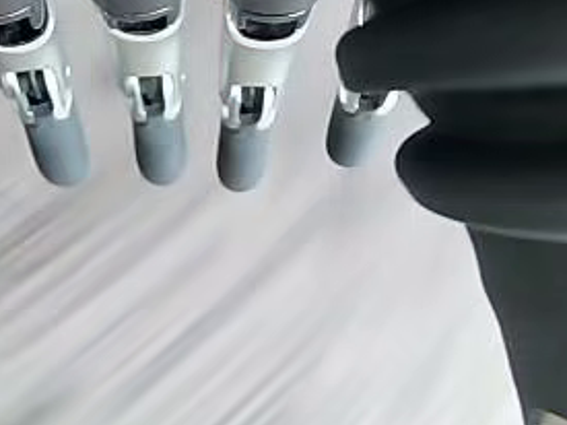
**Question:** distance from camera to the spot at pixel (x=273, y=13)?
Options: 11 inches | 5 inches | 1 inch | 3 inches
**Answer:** 5 inches

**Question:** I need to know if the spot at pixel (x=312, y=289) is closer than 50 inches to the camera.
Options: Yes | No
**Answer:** Yes

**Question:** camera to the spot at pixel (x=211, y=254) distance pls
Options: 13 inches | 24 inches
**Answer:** 24 inches

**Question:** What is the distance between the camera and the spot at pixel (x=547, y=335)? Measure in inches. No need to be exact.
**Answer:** 3 inches

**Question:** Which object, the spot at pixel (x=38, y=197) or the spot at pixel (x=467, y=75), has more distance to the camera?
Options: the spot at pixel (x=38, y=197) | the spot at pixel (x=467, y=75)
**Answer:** the spot at pixel (x=38, y=197)

